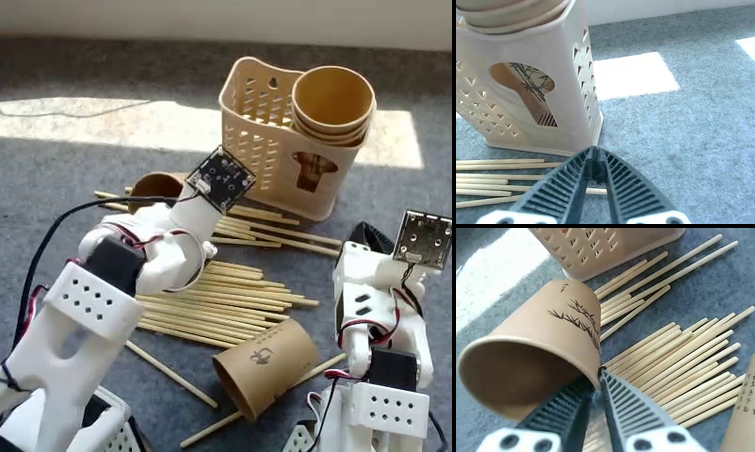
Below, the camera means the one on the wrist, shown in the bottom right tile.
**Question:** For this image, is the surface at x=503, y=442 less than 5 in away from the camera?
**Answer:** Yep

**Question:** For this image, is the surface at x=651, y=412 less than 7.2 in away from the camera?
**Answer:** Yep

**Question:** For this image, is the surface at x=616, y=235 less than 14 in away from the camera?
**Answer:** Yep

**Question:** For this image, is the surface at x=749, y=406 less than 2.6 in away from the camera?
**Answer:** Nope

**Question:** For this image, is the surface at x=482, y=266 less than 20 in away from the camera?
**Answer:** Yep

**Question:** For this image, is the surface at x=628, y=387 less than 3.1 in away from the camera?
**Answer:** Nope

